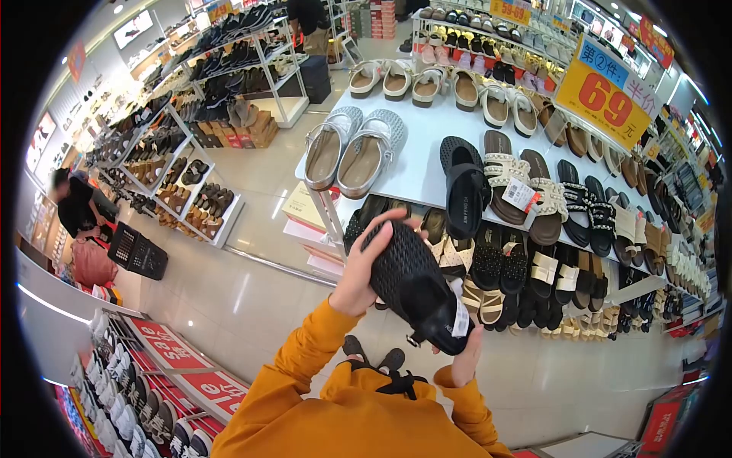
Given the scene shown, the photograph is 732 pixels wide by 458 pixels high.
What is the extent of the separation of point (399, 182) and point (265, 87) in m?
2.232

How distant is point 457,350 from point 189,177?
1889 mm

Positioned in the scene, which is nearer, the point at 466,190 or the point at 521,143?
the point at 466,190

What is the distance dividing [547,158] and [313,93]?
2836mm

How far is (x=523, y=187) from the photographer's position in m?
0.353

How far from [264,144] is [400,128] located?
2.168 metres

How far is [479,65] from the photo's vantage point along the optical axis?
119.3cm

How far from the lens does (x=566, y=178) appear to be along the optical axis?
408 mm

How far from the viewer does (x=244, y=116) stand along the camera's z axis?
1.797 meters

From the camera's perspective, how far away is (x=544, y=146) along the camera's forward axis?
1.565ft

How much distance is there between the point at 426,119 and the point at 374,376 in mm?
708

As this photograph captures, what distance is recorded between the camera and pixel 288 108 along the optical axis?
2.112 metres

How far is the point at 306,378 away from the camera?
35.0cm

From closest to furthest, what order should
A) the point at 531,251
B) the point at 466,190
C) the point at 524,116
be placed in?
the point at 466,190
the point at 524,116
the point at 531,251

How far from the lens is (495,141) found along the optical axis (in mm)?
449

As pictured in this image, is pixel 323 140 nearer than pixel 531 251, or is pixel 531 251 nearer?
pixel 323 140

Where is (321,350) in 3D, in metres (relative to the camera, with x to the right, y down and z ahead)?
(-0.083, 0.175, 0.335)

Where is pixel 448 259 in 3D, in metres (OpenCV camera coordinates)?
(0.209, 0.056, 0.641)

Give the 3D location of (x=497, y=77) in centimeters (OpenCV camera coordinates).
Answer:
(87.3, -115.1, 119.8)

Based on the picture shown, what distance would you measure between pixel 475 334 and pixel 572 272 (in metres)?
0.587

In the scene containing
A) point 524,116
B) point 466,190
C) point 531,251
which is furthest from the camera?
point 531,251

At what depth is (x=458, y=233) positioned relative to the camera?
0.356 metres

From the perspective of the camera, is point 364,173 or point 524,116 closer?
point 364,173
